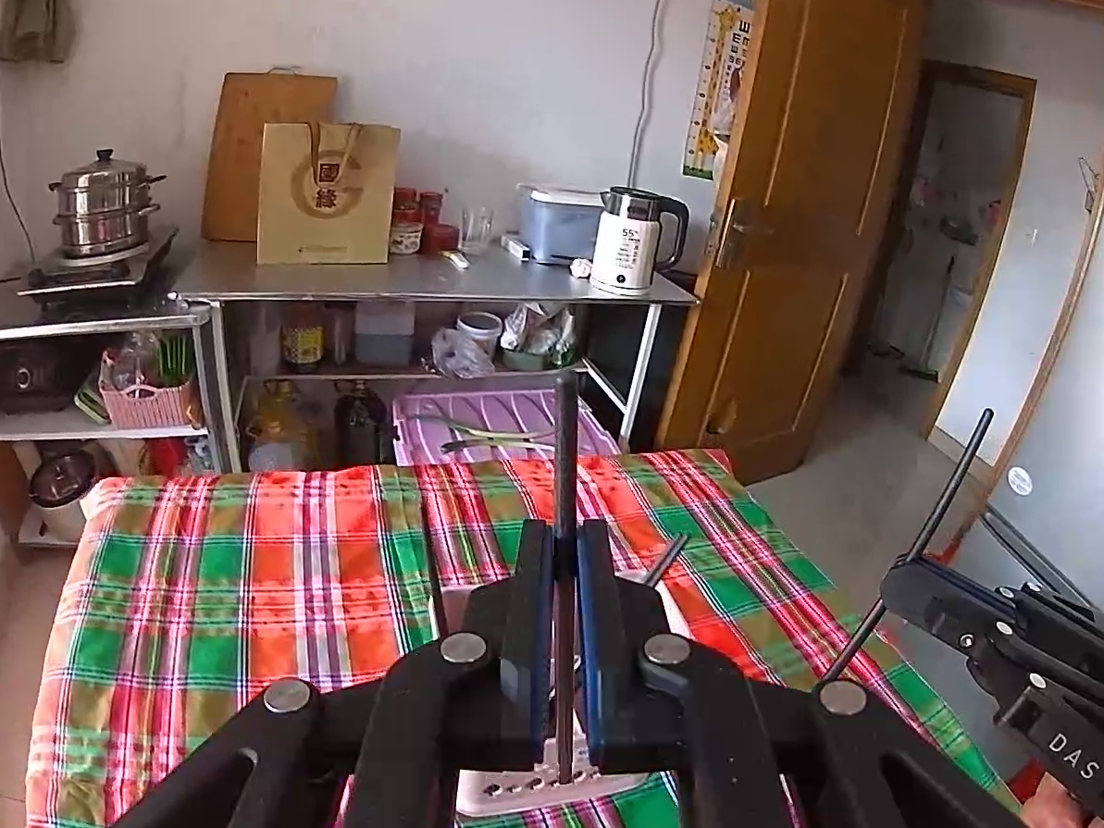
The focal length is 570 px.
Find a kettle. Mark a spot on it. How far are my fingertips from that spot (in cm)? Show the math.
Where the fingertips would meet: pixel (566, 536), depth ≈ 13.1 cm
Kettle: pixel (628, 235), depth ≈ 126.0 cm
Forward = object depth - fingertip depth = 126.0 - 13.1 = 112.9 cm
Right of the fingertips ≈ 13.9 cm
Down from the fingertips ≈ -38.3 cm
Total distance = √(forward² + right² + down²) = √(112.9² + 13.9² + (-38.3)²) = 120.0 cm
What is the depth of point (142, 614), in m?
0.361
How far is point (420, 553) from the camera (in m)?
0.520
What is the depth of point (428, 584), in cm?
48.7
